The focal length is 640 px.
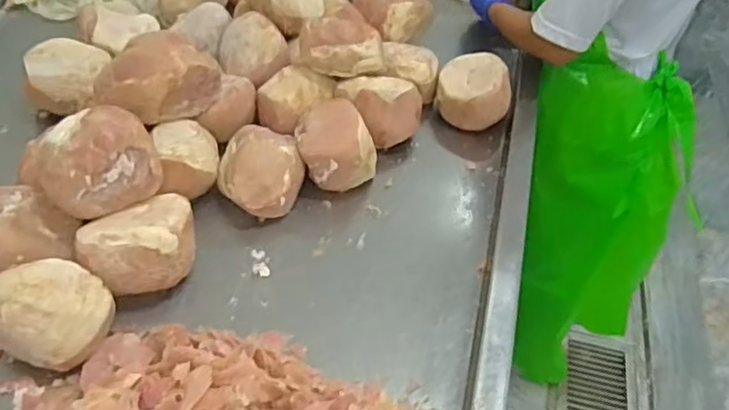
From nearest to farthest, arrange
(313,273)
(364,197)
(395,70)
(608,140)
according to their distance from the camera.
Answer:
(313,273)
(364,197)
(395,70)
(608,140)

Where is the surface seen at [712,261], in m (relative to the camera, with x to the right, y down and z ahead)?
(1.105, 0.179, 2.026)

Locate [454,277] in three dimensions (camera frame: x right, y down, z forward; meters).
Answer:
(0.119, 0.096, 0.840)

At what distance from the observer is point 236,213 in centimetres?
91.4

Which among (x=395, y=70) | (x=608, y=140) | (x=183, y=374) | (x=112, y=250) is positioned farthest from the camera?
(x=608, y=140)

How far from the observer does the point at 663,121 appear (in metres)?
1.20

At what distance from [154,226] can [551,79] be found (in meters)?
0.74

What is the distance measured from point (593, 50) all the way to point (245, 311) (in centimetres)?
73.3

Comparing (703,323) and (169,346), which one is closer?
(169,346)

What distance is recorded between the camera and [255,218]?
90.3 centimetres

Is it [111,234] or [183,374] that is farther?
[111,234]

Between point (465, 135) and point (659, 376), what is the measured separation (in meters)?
1.07

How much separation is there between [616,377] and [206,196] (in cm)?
129.3

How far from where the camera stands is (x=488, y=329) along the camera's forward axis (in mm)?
738

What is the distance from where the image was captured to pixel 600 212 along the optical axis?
4.190 ft

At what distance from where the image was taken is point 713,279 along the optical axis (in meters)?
1.97

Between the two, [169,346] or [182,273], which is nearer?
[169,346]

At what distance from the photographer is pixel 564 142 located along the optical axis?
3.905ft

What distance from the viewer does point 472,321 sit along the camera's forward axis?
784mm

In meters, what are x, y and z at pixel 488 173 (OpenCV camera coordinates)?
(0.192, -0.049, 0.987)

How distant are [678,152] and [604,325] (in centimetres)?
52.4

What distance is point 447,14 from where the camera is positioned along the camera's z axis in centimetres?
140.9

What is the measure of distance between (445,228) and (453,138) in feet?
0.66
